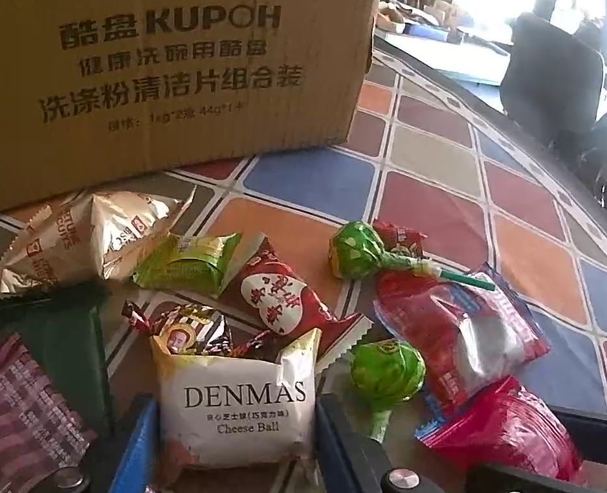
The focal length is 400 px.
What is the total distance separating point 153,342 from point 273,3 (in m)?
0.16

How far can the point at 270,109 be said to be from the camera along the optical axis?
0.21 meters

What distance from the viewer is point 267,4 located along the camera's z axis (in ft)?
0.54

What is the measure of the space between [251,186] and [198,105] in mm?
53

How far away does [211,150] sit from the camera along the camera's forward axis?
8.47 inches

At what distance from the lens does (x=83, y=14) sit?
12.9cm

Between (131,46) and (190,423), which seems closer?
(190,423)

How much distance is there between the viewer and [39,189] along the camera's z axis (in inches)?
6.93

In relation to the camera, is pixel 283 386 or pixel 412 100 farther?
pixel 412 100

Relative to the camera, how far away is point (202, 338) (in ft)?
0.42

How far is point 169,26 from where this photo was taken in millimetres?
153

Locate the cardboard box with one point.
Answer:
[143, 51]

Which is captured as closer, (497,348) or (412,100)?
(497,348)

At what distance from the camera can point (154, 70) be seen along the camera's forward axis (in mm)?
166

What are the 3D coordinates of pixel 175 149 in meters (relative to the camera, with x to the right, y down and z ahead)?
(-0.067, -0.054, 0.204)

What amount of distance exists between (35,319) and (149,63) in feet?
0.41

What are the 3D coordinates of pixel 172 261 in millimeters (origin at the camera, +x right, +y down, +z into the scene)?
(-52, 6, 152)

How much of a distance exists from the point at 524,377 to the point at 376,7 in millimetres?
202
